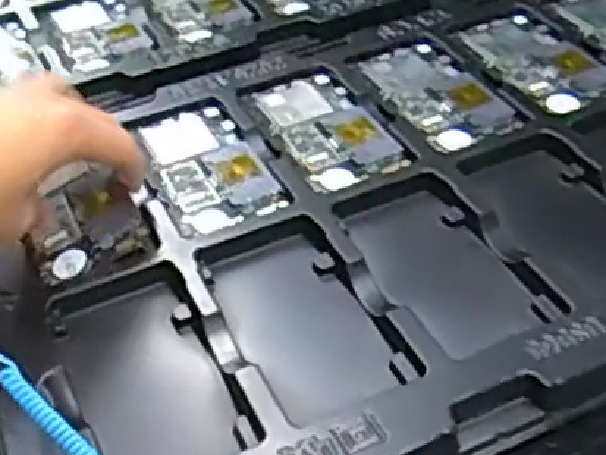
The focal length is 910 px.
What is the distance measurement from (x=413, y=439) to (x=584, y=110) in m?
0.285

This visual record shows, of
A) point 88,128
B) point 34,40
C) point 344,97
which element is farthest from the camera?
point 34,40

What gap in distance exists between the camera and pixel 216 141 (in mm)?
583

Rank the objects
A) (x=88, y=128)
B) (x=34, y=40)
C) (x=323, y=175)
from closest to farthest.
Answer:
(x=88, y=128) < (x=323, y=175) < (x=34, y=40)

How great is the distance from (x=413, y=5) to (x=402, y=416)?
383 mm

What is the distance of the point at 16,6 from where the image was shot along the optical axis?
28.66 inches

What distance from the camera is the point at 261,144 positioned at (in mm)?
576

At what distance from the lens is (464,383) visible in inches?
16.68

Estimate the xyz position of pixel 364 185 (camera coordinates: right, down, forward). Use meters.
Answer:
(0.036, -0.025, 0.538)

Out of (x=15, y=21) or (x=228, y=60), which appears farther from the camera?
(x=15, y=21)

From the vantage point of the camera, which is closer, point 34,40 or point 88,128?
point 88,128

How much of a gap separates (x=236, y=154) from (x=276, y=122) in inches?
1.68

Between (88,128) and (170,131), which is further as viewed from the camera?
(170,131)

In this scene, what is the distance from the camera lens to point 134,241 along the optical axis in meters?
0.499

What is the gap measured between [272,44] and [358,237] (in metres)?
0.207

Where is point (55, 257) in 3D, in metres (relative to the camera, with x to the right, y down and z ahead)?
(-0.140, 0.017, 0.506)

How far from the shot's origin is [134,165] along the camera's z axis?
1.616 feet

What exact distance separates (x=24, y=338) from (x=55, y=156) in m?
0.100

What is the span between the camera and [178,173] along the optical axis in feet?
1.818

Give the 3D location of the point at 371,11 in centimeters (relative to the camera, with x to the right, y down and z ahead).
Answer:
(5.2, -16.3, 68.5)

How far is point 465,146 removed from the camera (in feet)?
1.872

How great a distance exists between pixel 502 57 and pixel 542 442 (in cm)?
29.9

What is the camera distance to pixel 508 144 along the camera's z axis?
0.566 metres
